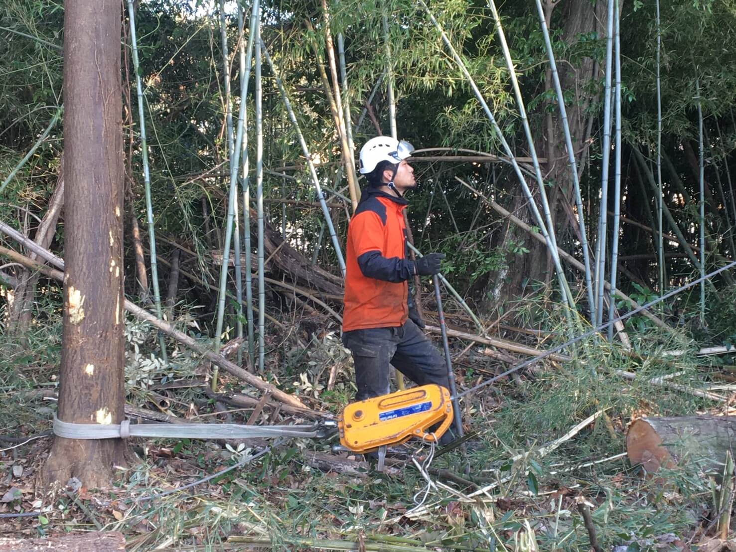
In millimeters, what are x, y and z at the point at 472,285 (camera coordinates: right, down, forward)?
(916, 81, 5972)

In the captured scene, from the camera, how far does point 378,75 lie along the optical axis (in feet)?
14.8

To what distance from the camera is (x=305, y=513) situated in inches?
113

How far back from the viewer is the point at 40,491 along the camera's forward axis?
306 cm

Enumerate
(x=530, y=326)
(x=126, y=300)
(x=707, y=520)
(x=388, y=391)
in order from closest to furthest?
(x=707, y=520)
(x=388, y=391)
(x=126, y=300)
(x=530, y=326)

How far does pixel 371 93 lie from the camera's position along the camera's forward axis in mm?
4574

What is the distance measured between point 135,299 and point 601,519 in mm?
3502

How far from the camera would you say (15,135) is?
5083mm

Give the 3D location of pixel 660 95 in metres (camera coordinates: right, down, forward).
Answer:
(2.05, -1.27, 4.79)

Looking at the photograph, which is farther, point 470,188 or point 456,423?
point 470,188

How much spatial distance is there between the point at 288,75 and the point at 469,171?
1844 millimetres

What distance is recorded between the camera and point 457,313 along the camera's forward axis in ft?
17.7

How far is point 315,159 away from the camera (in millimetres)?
4785

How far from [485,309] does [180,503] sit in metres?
3.28

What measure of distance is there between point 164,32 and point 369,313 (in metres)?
3.37

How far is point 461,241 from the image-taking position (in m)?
5.56

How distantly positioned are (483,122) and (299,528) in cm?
305

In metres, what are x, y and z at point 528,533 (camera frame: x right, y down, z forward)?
(0.56, 0.90, 2.37)

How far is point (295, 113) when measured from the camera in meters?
4.73

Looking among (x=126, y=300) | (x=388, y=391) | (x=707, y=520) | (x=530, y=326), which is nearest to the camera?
(x=707, y=520)

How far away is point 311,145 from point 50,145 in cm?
189

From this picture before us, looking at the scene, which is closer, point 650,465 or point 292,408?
point 650,465
